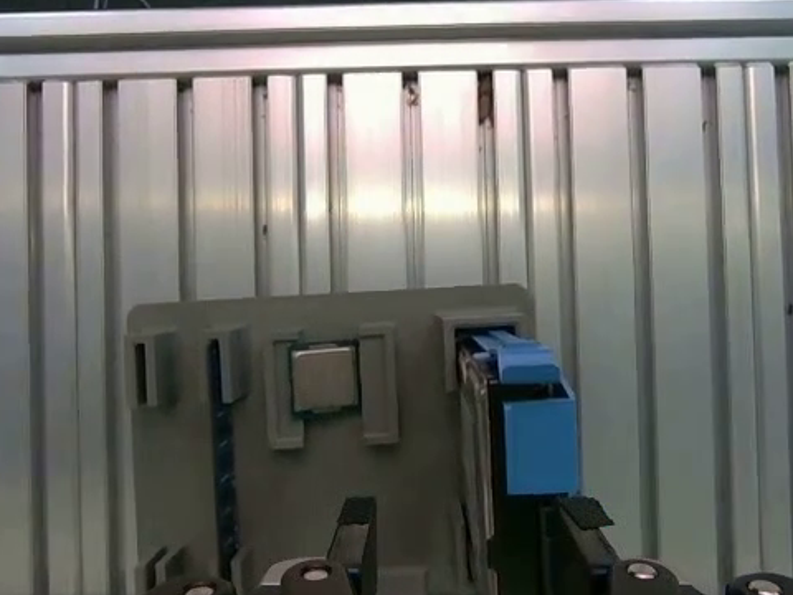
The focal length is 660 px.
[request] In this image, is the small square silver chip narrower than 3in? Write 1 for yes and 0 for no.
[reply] 1
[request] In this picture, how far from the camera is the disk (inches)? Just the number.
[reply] 7.2
